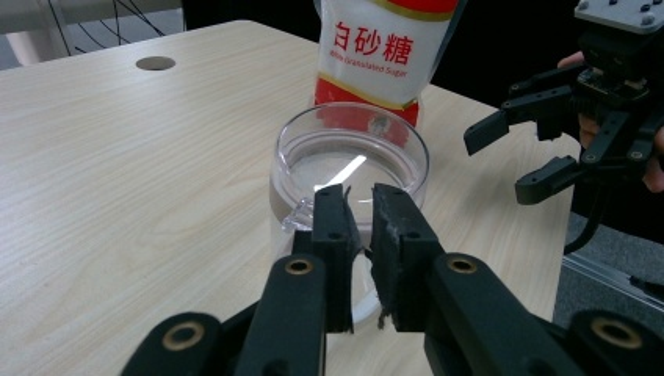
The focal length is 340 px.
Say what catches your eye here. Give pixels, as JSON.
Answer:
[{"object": "mug", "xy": [348, 168]}]

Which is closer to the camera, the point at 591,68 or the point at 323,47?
the point at 591,68

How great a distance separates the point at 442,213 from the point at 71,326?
0.273m

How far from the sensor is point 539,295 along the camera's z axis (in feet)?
0.806

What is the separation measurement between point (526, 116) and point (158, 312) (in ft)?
0.998

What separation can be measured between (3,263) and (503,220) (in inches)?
14.62

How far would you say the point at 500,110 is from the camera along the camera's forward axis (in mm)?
284

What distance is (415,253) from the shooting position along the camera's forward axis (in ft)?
0.254

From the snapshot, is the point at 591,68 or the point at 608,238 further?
the point at 608,238

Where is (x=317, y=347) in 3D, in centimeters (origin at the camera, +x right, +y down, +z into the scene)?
(-0.2, 2.4, 5.2)

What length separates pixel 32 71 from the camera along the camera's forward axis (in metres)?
0.394

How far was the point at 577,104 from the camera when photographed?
0.256 meters

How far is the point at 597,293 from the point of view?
99.1 cm

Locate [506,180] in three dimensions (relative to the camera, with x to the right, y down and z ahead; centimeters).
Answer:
(17.9, -0.8, 34.7)

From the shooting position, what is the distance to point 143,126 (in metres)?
0.341

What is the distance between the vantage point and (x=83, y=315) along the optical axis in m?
0.196

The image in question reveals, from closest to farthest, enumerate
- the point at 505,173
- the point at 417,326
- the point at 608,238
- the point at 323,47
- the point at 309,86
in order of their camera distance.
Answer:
the point at 417,326 → the point at 323,47 → the point at 505,173 → the point at 309,86 → the point at 608,238

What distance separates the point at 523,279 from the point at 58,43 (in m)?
1.731
